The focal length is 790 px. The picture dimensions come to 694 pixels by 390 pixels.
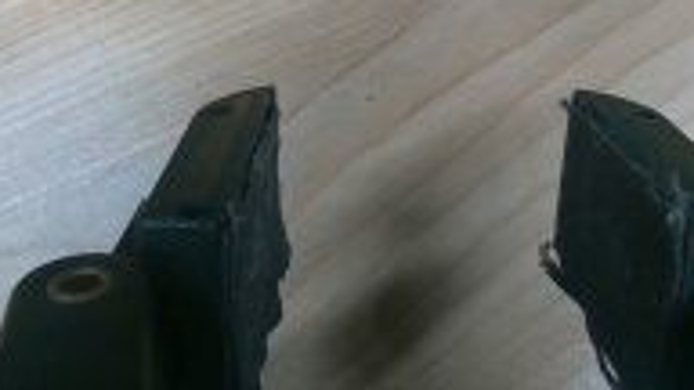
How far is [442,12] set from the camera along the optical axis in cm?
14.3

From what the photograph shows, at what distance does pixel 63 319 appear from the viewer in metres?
0.067

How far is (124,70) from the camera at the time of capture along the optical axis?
144 millimetres

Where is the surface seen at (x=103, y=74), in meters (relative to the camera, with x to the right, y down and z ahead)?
(-0.045, -0.022, 0.144)

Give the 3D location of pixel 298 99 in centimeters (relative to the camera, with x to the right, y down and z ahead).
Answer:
(-0.9, -1.7, 14.1)

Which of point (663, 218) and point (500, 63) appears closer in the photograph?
point (663, 218)

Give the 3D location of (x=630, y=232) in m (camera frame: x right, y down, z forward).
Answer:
(0.029, 0.004, 0.080)

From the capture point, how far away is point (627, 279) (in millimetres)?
82

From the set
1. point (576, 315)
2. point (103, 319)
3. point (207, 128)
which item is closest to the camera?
point (103, 319)

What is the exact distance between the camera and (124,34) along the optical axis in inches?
5.73

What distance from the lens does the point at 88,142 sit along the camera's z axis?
14.1 centimetres

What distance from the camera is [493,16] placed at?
0.142 meters

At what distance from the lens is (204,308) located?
0.076 metres

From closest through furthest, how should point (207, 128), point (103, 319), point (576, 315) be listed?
point (103, 319) → point (207, 128) → point (576, 315)

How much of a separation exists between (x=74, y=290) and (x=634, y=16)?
0.364ft

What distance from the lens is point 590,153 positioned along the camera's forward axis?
8.8 centimetres

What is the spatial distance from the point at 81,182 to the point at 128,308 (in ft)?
0.253

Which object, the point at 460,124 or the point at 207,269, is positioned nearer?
the point at 207,269

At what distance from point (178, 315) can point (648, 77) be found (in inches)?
3.88

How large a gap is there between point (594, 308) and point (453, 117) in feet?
0.182

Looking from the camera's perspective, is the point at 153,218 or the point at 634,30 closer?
the point at 153,218

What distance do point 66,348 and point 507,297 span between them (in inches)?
3.25

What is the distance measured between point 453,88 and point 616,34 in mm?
31
